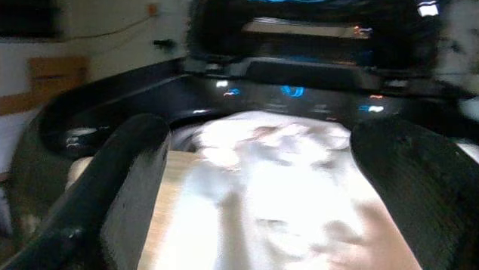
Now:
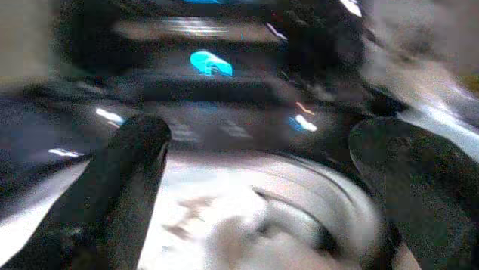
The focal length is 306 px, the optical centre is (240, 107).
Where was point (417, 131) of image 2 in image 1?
on the gripper
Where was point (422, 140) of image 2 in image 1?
on the gripper
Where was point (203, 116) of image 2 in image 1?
[294, 95]
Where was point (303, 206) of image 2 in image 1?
hidden
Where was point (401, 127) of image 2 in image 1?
on the gripper
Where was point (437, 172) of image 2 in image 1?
on the gripper
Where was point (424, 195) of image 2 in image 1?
on the gripper
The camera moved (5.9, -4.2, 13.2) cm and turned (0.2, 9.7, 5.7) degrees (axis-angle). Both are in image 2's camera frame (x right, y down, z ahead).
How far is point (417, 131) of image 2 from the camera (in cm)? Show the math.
Match in image 1: it moves with the camera, so can't triangulate
Depth by eye: about 8.0 cm
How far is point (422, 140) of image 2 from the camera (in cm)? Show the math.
Match in image 1: it moves with the camera, so can't triangulate
Depth by eye: about 7.5 cm
